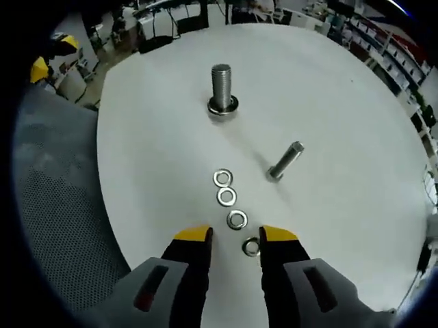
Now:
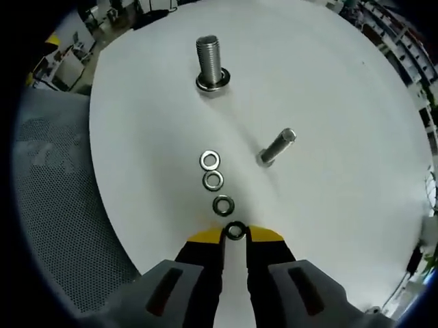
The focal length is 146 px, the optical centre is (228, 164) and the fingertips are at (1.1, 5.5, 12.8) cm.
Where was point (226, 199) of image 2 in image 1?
[240, 214]
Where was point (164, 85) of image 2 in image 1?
[176, 108]
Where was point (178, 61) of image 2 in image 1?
[188, 86]
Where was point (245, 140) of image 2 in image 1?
[255, 159]
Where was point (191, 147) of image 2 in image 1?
[203, 166]
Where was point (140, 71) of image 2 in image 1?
[151, 93]
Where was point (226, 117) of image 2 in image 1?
[236, 138]
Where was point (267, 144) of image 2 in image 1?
[275, 161]
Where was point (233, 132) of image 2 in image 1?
[243, 152]
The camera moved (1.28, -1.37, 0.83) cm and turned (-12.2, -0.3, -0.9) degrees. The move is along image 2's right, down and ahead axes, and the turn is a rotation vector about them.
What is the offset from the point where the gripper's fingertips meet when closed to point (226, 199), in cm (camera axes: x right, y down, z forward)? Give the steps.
Same point in image 1: (240, 214)
Lens distortion: too large to triangulate
Estimated depth: about 12.9 cm
Right of the camera = (x - centre x) * depth / focal length = (226 - 228) * 12.9 / 146 = -0.2 cm
Down from the camera = (y - centre y) * depth / focal length = (199 - 164) * 12.9 / 146 = 3.1 cm
Offset = (right, down, depth) - fingertips = (-0.2, 3.1, 12.9) - (1.1, 5.5, 12.8) = (-1.3, -2.4, 0.1) cm
Between the fingers? no
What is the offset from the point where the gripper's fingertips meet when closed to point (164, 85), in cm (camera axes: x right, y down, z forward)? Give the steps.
Same point in image 1: (176, 108)
Lens distortion: too large to triangulate
Estimated depth: about 15.4 cm
Right of the camera: about -8.2 cm
Down from the camera: about -10.1 cm
Offset = (right, down, depth) - fingertips = (-8.2, -10.1, 15.4) - (1.1, 5.5, 12.8) = (-9.3, -15.6, 2.6) cm
Between the fingers? no
